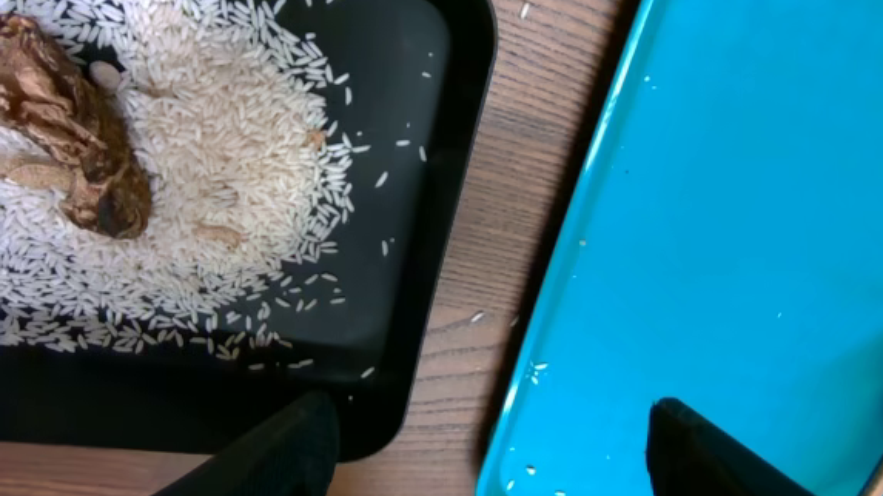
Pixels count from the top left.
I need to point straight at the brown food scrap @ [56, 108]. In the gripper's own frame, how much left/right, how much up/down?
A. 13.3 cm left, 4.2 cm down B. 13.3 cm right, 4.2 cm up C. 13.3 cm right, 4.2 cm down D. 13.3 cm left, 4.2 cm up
D
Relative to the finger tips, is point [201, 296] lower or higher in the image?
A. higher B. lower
A
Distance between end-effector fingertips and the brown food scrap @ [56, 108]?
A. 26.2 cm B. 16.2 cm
B
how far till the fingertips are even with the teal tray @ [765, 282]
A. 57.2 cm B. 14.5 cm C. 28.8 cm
B
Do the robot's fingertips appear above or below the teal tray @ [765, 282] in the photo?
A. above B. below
B
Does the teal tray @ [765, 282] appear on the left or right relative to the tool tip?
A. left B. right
B
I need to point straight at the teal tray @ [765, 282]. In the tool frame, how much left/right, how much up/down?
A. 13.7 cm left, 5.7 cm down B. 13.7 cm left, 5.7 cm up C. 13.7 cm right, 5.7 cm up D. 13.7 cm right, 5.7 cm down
D
